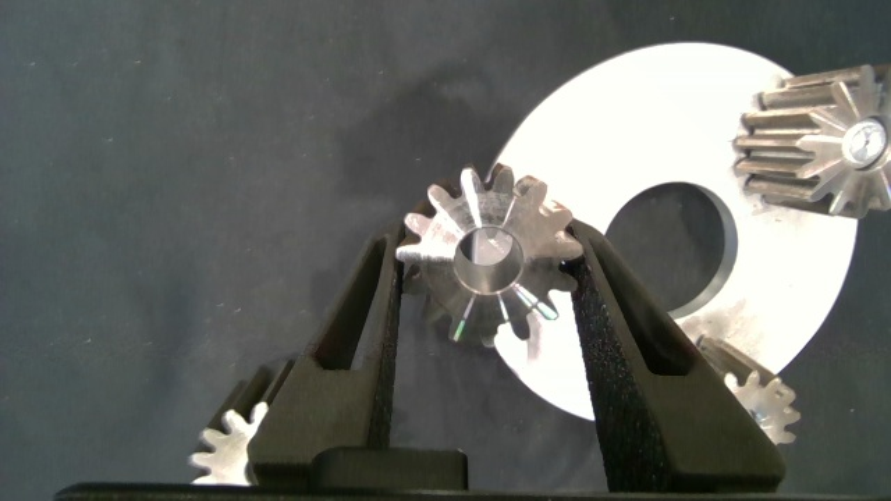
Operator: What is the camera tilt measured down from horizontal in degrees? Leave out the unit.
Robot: 76
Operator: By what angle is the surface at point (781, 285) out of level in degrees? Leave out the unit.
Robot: 2
